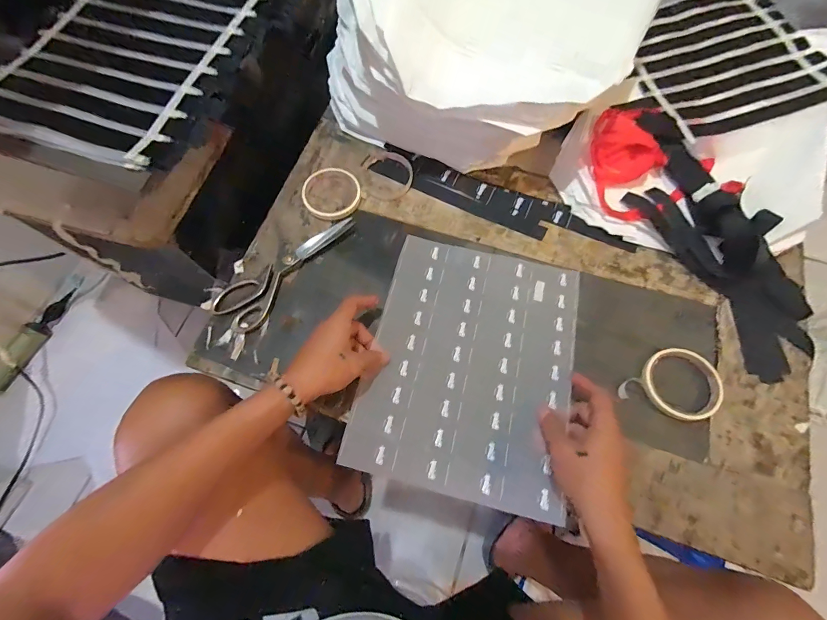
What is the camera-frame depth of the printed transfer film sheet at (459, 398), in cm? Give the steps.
Edges: (515, 257), (449, 497)
Real span across the view ~ 32.0 cm
Span in the image = sqrt((515 - 449)**2 + (497 - 257)**2) = 249 px
Focal length ~ 370 px
Distance = focal length * real span / span in the image = 370 * 32.0 / 249 = 47.6 cm
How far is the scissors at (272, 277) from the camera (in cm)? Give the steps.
Edges: (347, 218), (234, 331)
Real span across the view ~ 23.3 cm
Span in the image = sqrt((347 - 234)**2 + (331 - 218)**2) = 160 px
Distance = focal length * real span / span in the image = 370 * 23.3 / 160 = 53.9 cm
